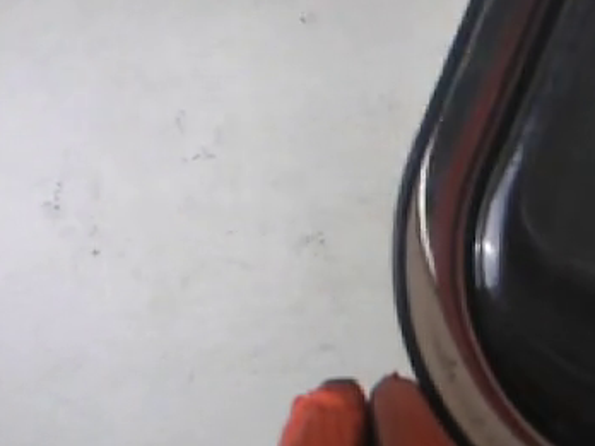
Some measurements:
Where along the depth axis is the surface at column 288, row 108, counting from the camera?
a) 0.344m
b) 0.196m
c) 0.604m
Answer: b)
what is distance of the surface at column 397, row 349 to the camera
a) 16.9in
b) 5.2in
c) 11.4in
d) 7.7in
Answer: d)
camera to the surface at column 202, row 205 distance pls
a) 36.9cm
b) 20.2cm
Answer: b)
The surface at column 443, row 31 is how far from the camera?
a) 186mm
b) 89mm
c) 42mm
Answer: a)
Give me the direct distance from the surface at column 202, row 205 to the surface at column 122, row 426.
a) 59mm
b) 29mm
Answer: a)
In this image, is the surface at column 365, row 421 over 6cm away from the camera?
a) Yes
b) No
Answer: a)
